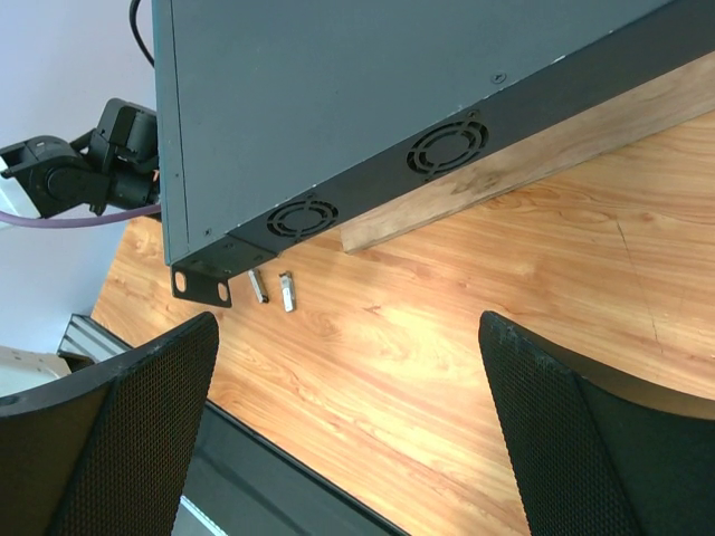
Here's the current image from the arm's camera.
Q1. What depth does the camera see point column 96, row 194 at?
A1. roughly 18.1 inches

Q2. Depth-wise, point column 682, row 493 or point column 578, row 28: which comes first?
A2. point column 682, row 493

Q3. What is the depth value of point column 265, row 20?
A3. roughly 9.6 inches

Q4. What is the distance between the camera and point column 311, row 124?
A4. roughly 8.1 inches

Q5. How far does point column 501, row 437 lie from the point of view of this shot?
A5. roughly 16.4 inches

